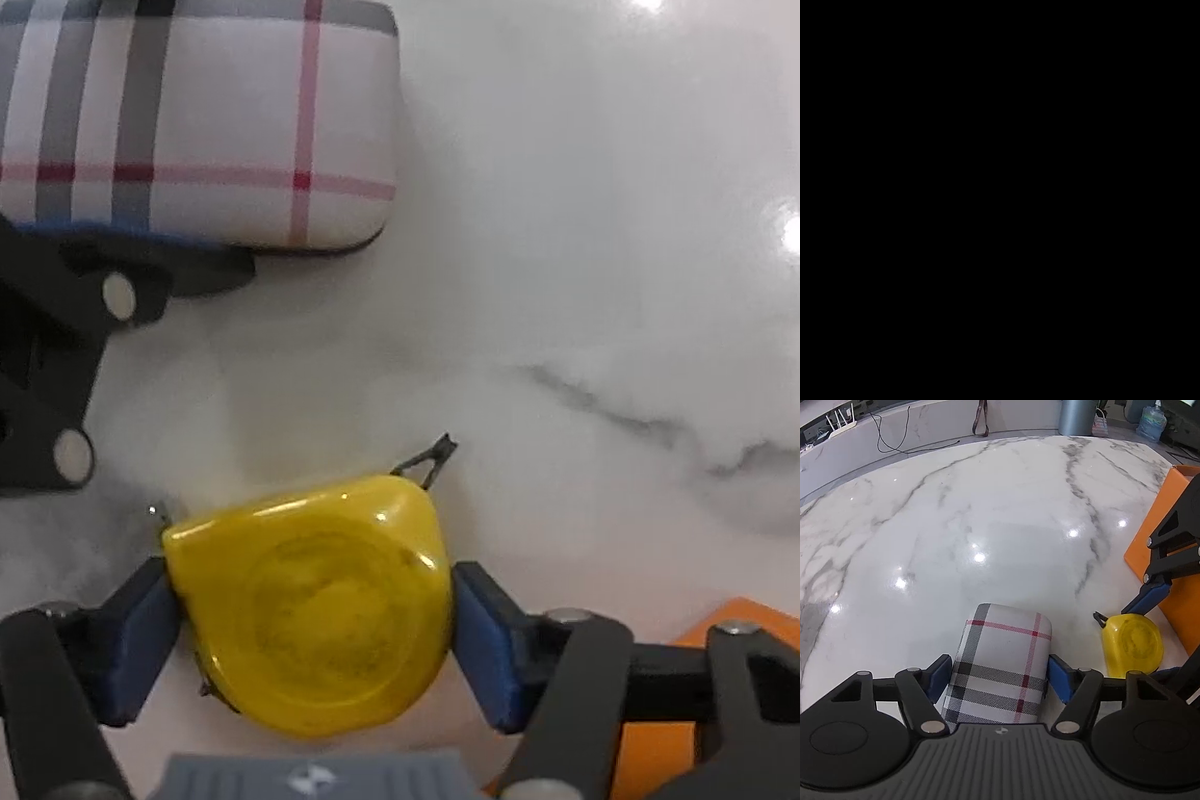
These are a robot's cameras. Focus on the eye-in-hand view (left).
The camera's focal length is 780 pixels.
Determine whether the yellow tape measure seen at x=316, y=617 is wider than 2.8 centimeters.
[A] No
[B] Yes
[B] Yes
